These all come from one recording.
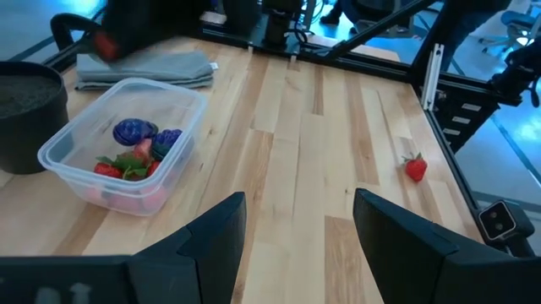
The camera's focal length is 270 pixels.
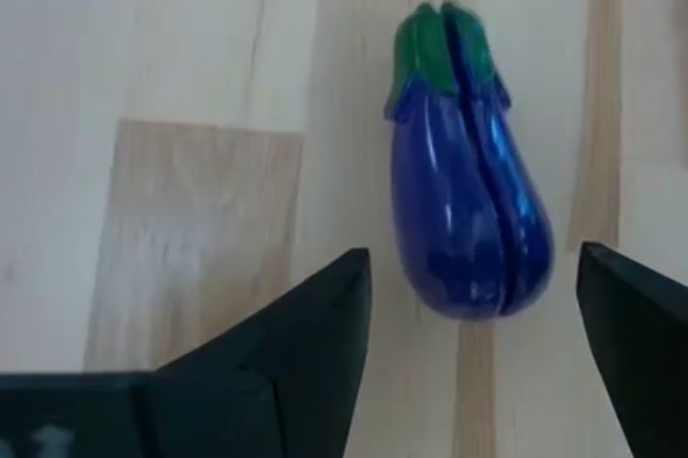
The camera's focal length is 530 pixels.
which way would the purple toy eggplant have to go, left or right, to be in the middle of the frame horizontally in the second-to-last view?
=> Right
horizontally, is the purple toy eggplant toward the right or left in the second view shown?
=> Right
